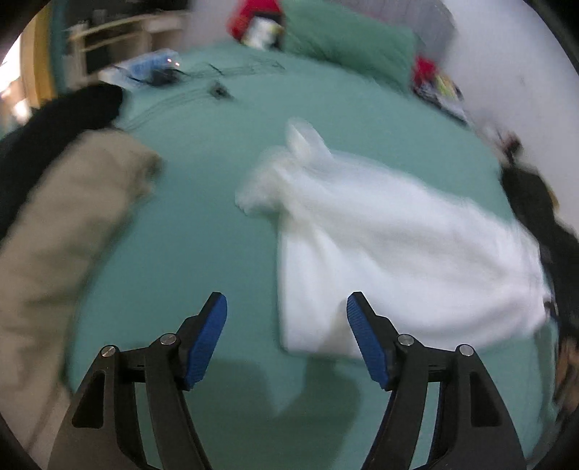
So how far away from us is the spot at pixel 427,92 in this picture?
I'd say 33.2 inches.
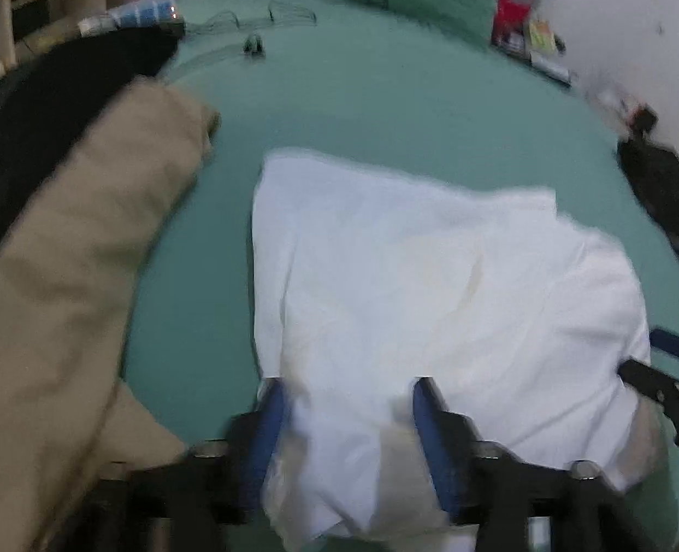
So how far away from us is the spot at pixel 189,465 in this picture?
I'd say 2.6 inches.
